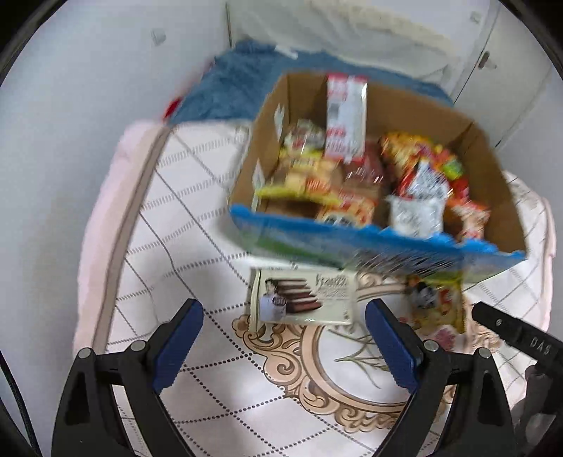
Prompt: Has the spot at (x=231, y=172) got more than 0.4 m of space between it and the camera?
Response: no

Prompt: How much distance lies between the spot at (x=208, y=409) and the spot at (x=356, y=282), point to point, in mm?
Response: Estimated: 217 mm.

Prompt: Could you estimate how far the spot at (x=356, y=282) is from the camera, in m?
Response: The depth is 0.240 m.

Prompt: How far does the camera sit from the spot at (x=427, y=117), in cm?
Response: Roughly 24.9 cm.

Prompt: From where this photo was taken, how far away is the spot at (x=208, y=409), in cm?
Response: 15.7 cm.

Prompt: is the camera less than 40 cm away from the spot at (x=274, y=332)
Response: yes

